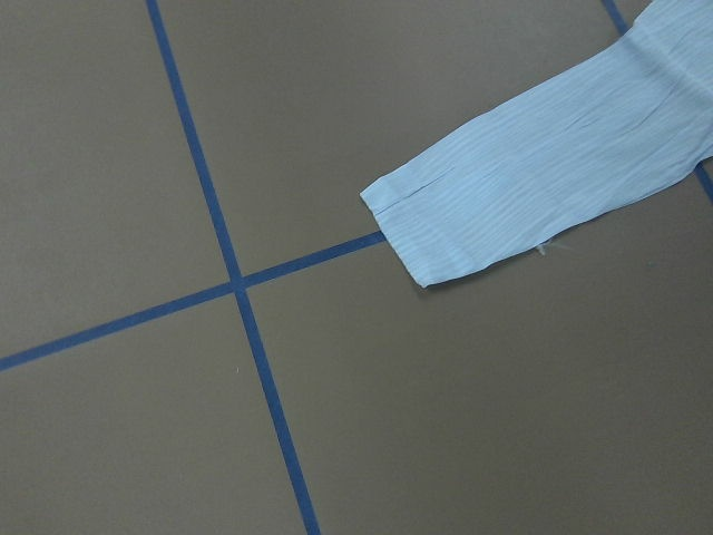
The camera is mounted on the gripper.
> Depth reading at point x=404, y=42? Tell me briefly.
43.1cm or so.
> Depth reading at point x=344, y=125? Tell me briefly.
42.2cm or so.
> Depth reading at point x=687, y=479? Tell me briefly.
36.6cm or so.
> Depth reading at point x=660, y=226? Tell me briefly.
39.6cm or so.
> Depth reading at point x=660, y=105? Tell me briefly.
41.0cm or so.
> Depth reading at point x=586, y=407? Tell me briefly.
37.7cm or so.
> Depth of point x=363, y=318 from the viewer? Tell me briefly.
Somewhere near 39.6cm.
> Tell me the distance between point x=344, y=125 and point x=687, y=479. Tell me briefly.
About 36.7cm.
